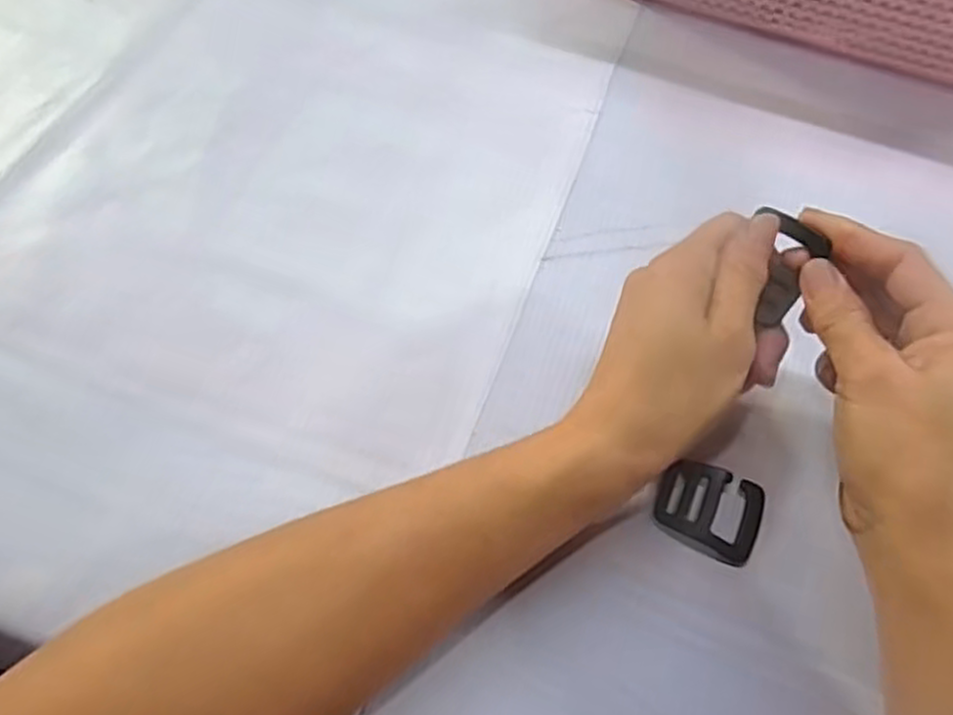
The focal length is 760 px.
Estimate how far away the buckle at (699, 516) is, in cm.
31.6
